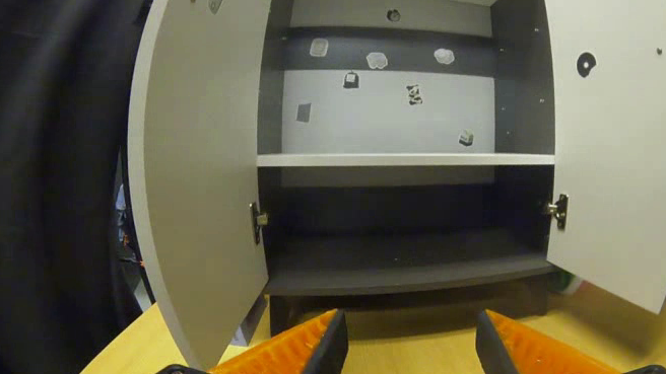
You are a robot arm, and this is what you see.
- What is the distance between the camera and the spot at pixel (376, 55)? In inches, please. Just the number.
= 26
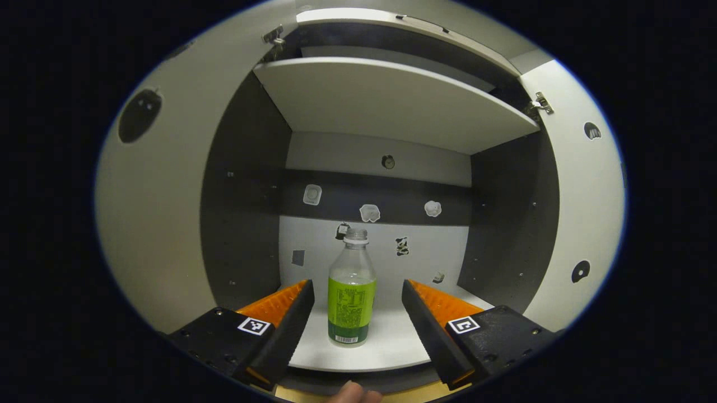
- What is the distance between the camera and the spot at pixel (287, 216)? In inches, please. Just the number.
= 15
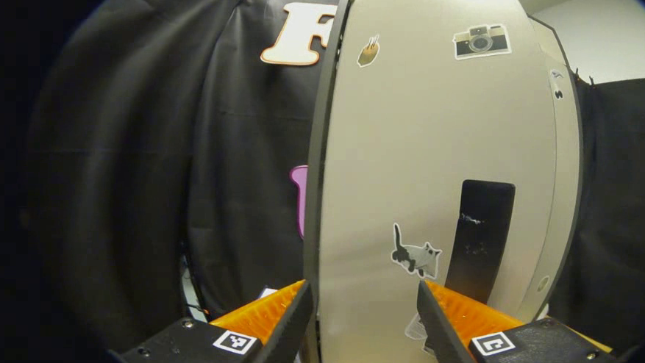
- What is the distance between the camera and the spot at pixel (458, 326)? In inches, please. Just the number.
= 3
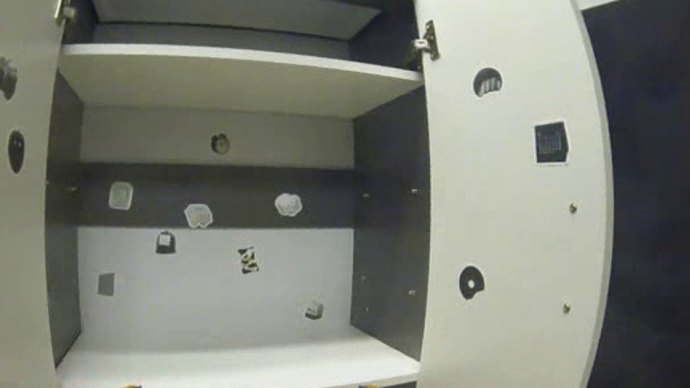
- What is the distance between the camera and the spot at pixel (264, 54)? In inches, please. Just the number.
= 19
